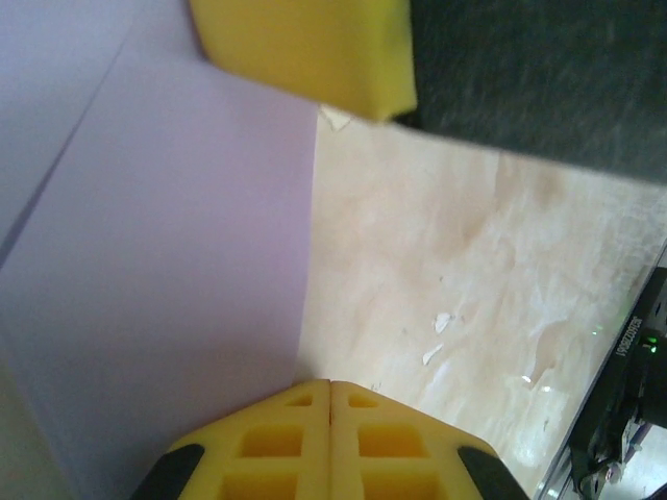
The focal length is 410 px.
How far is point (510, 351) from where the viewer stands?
16.5cm

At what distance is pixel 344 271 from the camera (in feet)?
0.314

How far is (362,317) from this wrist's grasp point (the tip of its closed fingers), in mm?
22

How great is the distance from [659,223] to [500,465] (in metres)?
0.358

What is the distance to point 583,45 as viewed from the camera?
40 mm

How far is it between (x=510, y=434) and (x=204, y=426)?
6.05 inches

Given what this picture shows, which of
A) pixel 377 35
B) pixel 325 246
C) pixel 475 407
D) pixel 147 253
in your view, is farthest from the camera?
pixel 475 407

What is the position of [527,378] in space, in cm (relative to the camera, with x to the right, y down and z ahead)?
(9.0, 5.6, 18.2)

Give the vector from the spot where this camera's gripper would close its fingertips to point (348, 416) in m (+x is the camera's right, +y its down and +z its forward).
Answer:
(0.003, -0.005, -0.019)

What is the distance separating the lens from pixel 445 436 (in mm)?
67

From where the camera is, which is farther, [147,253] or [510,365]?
[510,365]

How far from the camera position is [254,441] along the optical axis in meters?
0.072

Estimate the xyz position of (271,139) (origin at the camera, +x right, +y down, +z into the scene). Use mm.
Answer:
(-10, -22, 78)

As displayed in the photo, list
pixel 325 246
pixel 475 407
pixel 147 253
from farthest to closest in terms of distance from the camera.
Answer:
pixel 475 407 > pixel 325 246 > pixel 147 253

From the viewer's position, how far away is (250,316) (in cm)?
8.0

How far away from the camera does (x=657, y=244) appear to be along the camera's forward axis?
1.071 feet

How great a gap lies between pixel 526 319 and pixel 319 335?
11.6 cm

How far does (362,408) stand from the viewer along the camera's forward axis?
0.253 ft

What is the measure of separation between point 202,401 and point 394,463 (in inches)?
1.45

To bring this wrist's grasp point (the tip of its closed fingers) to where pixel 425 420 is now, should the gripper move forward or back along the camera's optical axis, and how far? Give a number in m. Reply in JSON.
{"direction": "back", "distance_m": 0.021}

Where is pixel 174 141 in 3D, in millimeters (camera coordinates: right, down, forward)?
(-25, -18, 66)

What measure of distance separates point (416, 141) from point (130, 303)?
7.8cm

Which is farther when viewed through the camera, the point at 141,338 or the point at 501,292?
the point at 501,292

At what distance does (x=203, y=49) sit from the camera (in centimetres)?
6.7

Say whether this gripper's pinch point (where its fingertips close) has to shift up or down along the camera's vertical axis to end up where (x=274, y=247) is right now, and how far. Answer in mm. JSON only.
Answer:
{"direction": "up", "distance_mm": 35}

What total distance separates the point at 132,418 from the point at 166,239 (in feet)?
0.100

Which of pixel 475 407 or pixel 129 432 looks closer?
pixel 129 432
